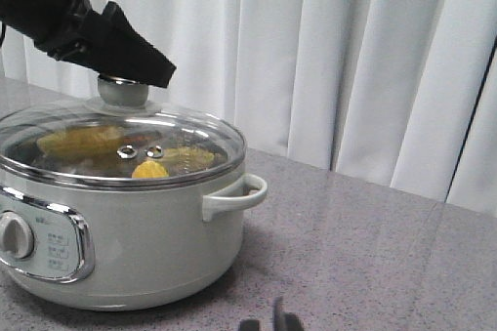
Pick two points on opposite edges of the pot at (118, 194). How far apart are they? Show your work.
Physical size ≈ 20.8 cm
Edges: (118, 310), (130, 82)
Size in pixels = √((130 - 118)² + (310 - 82)²) = 228 px
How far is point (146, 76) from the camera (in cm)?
44.1
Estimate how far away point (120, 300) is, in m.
0.412
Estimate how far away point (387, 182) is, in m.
0.813
